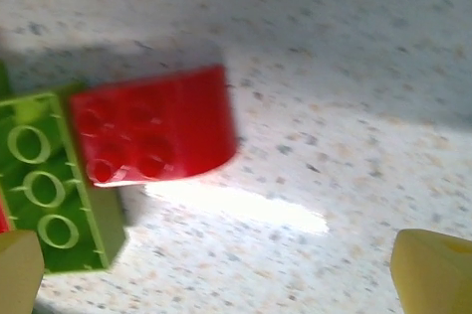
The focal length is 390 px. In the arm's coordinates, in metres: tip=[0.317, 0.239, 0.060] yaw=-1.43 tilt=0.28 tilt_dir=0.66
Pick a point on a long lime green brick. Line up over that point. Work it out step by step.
Long lime green brick: pixel (47, 198)
Going straight down, the gripper lands at: (234, 172)
Error right in the picture ≈ -0.061 m
Error up in the picture ≈ -0.004 m
Picture right, in the arm's axes = (cos(yaw), sin(yaw)) = (cos(-1.43), sin(-1.43)) = (0.140, -0.990)
Picture up, in the arm's axes = (-sin(yaw), cos(yaw)) = (0.990, 0.140)
Move = error right × picture right + error up × picture up = -0.061 × (0.140, -0.990) + (-0.004) × (0.990, 0.140) = (-0.013, 0.060) m
Goal = tip + move = (0.317, 0.239) + (-0.013, 0.060) = (0.304, 0.299) m
Distance to move = √((-0.013)² + 0.060²) = 0.061 m
Already lined up (within 0.02 m)? 0.061 ≥ 0.02, so no
